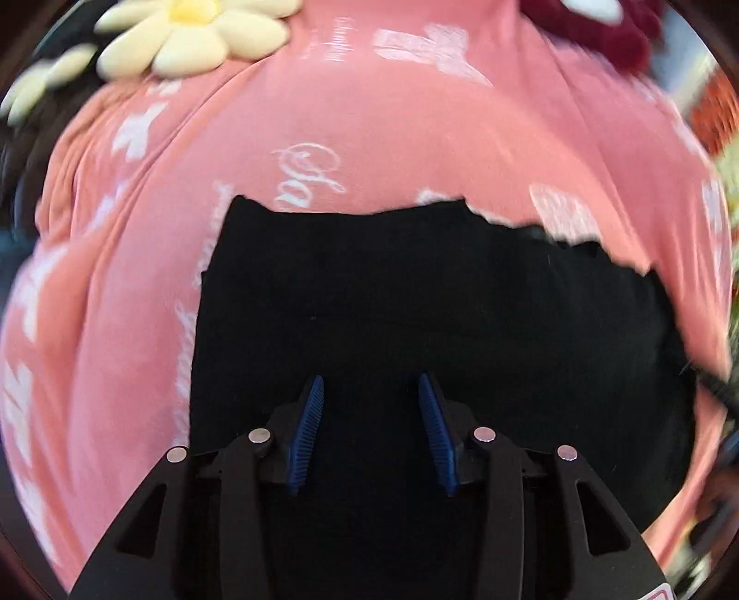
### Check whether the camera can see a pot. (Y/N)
N

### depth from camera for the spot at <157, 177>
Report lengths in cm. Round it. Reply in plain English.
The camera is separated from the spot at <157, 177> by 20 centimeters.

